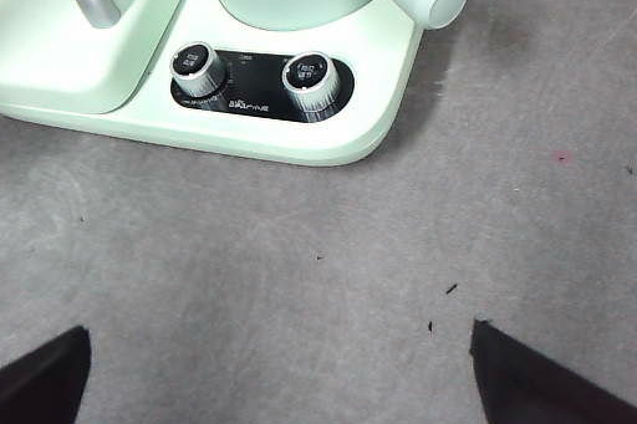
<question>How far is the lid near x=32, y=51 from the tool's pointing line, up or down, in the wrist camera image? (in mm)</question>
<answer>30 up</answer>
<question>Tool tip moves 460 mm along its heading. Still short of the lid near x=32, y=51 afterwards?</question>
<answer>No.</answer>
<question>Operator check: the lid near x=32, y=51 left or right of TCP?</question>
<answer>left</answer>
